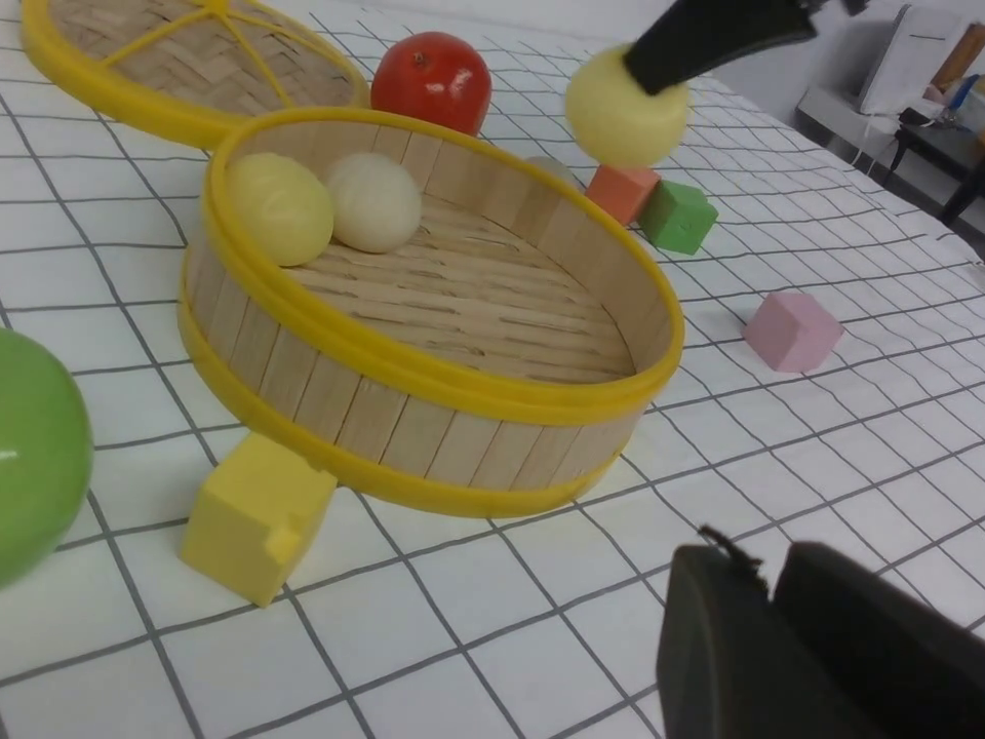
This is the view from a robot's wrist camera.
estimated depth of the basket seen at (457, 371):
31.6 cm.
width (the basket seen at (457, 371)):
18.4 cm.
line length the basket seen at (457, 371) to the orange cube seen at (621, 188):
35.4 cm.
